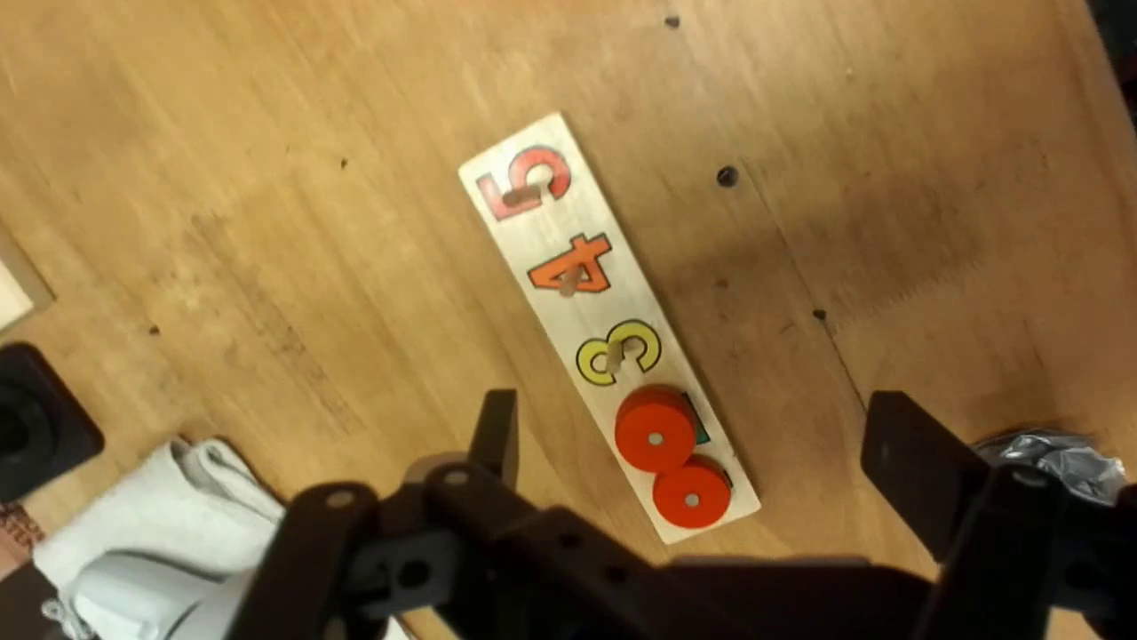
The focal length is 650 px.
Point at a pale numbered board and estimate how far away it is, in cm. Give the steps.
Position in the image: (554, 232)
Opposite edges: (562, 361), (660, 308)
Apparent span = sqrt((660 - 562)^2 + (361 - 308)^2) = 111 px
True span ≈ 5.3 cm
Depth = focal length * true span / apparent span = 650 * 5.3 / 111 = 31.0 cm
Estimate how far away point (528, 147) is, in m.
0.294
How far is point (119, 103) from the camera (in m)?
0.313
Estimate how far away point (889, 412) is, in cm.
14.7
